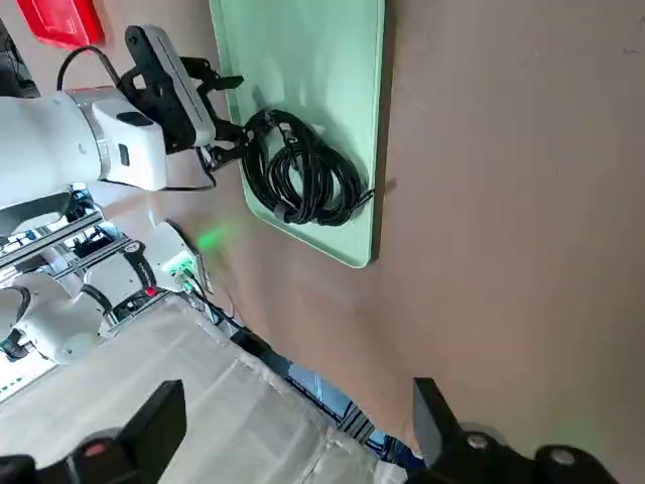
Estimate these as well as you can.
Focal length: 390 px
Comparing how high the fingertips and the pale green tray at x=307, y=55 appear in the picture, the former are lower.
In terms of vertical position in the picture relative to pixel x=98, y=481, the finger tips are further up.
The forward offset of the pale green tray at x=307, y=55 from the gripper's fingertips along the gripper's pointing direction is 32.7cm.
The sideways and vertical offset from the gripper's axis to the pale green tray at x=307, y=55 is 1.1cm left and 23.7cm up.
